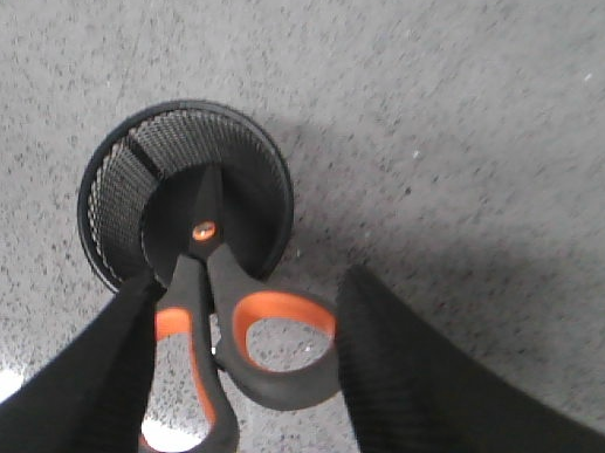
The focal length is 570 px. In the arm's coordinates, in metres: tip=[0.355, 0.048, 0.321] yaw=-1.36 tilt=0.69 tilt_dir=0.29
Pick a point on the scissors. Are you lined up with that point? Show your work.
Scissors: pixel (208, 268)
Where the gripper would land if it went straight down: (276, 338)
Offset right in the image ≈ -0.018 m
Offset up in the image ≈ 0.019 m
Image right, in the arm's axes = (cos(yaw), sin(yaw)) = (cos(-1.36), sin(-1.36)) = (0.209, -0.978)
Image up, in the arm's axes = (-sin(yaw), cos(yaw)) = (0.978, 0.209)
Move = offset right × image right + offset up × image up = -0.018 × (0.209, -0.978) + 0.019 × (0.978, 0.209) = (0.015, 0.022) m
New position = tip + move = (0.355, 0.048) + (0.015, 0.022) = (0.370, 0.070) m
Distance to move = √(0.015² + 0.022²) = 0.027 m
Lined up (within 0.02 m)? 0.027 ≥ 0.02, so no
